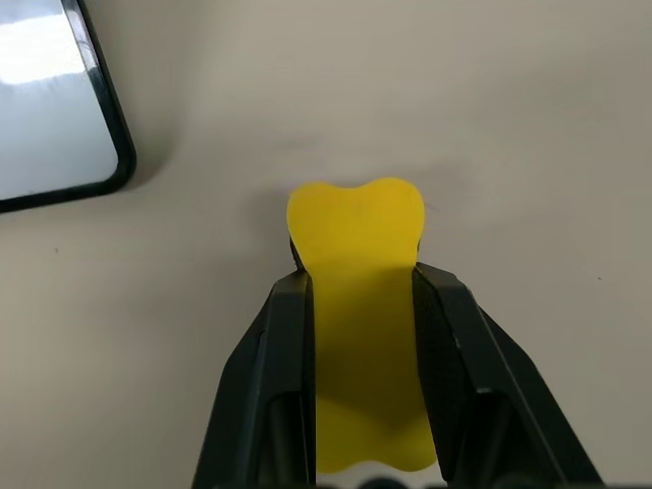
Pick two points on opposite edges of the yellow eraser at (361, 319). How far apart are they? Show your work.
Real span ≈ 6.1 cm
Endpoints: (354, 187), (369, 461)
Span in pixels = √((369 - 354)² + (461 - 187)²) = 274 px
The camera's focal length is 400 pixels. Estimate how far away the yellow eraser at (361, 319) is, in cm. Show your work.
Distance = focal length × real span / span in pixels = 400 × 6.1 / 274 = 8.9 cm
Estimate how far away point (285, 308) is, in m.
0.073
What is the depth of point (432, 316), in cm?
7.7
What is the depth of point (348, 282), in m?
0.091
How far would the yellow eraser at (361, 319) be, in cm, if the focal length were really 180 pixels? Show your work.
Distance = focal length × real span / span in pixels = 180 × 6.1 / 274 = 4.0 cm
